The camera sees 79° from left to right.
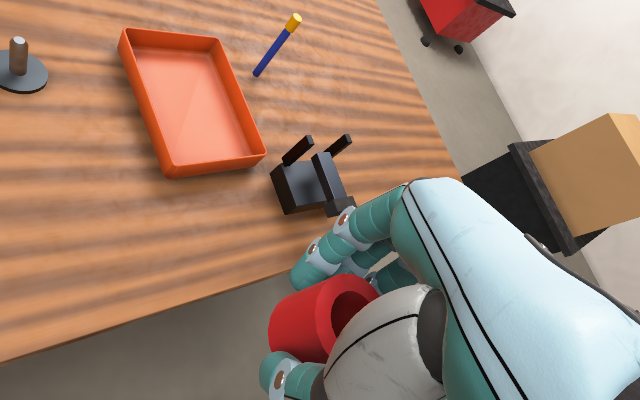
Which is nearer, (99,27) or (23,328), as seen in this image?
(23,328)

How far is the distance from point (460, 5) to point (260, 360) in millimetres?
3160

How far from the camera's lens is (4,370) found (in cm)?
104.3

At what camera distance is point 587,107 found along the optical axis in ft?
11.68

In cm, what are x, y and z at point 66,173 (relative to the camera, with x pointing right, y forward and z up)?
(-35.4, 54.4, 3.7)

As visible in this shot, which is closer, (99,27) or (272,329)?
(272,329)

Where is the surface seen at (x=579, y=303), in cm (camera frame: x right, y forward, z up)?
(4.9, 7.4, -2.0)

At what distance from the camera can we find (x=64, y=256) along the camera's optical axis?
503mm

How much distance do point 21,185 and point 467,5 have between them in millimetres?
3500

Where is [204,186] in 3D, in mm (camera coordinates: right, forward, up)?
(-197, 664, 23)

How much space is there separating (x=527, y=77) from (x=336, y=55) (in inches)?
140.85

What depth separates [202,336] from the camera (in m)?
1.38

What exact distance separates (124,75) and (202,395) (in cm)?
108.0

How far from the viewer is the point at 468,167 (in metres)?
3.07

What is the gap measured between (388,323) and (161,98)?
0.68 meters

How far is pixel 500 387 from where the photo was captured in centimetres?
7.0

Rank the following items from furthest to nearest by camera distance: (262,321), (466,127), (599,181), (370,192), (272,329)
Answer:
(466,127), (599,181), (262,321), (370,192), (272,329)

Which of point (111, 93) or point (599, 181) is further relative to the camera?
point (599, 181)

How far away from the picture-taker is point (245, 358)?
4.712 feet

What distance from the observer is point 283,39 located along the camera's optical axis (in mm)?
760

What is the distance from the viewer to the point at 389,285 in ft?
0.64

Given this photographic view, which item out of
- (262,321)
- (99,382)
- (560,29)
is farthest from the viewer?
(560,29)

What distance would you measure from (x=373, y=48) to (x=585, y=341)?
1.24 meters
